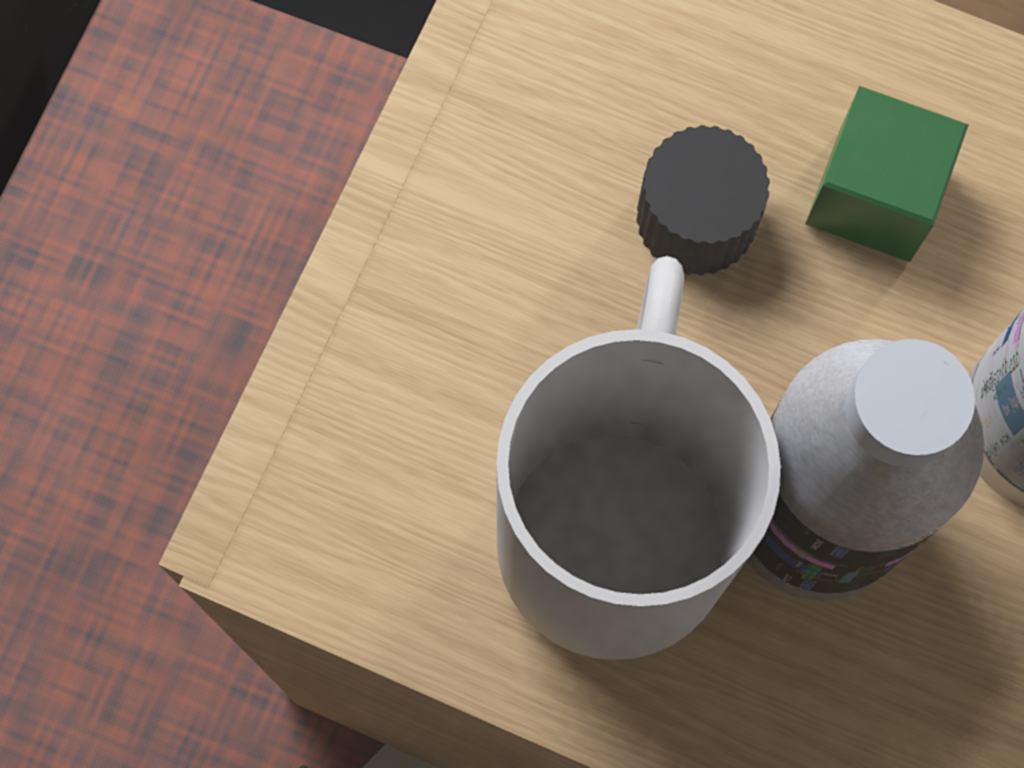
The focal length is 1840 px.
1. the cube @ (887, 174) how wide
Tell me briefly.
The width across the cube @ (887, 174) works out to 3.8 centimetres.
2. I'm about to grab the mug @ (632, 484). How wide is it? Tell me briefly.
The width of the mug @ (632, 484) is 7.6 centimetres.
